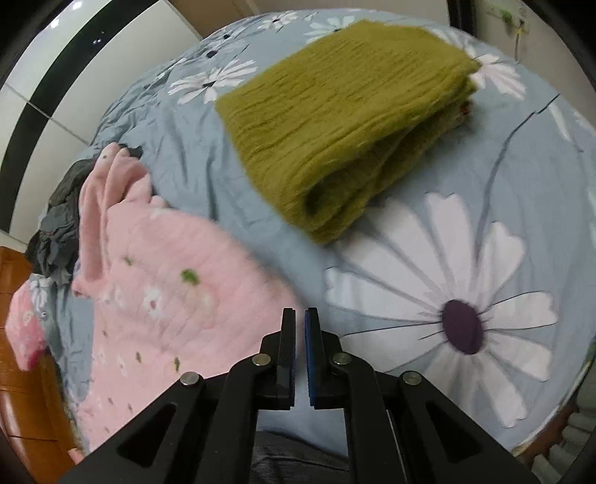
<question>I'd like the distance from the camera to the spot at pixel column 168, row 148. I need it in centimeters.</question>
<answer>30.1</answer>
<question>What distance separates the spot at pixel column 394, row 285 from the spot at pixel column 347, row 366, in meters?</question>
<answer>0.104</answer>
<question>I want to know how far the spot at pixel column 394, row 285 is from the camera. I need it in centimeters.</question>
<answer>15.9</answer>
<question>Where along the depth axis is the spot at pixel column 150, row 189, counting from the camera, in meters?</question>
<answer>0.290</answer>
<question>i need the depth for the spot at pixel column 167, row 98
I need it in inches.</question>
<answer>13.7</answer>
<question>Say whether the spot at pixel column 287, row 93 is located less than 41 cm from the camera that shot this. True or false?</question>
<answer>True.</answer>
